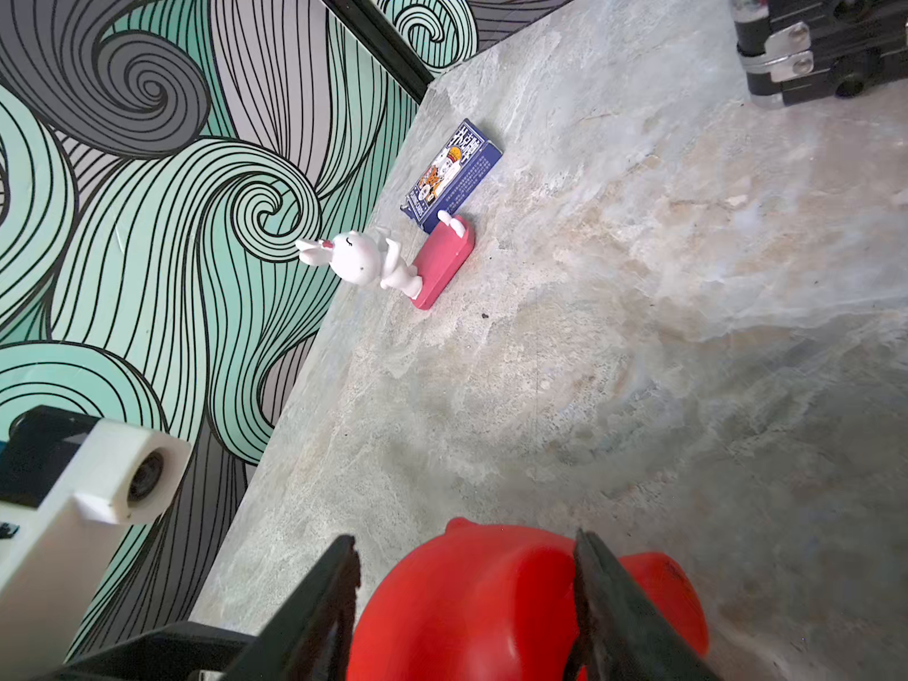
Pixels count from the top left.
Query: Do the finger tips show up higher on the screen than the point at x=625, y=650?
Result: Yes.
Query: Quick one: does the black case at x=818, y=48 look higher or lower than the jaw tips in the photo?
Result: The black case at x=818, y=48 is higher in the photo.
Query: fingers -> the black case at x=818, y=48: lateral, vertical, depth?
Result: Shift 13.9 centimetres to the right, 11.5 centimetres up and 11.8 centimetres forward.
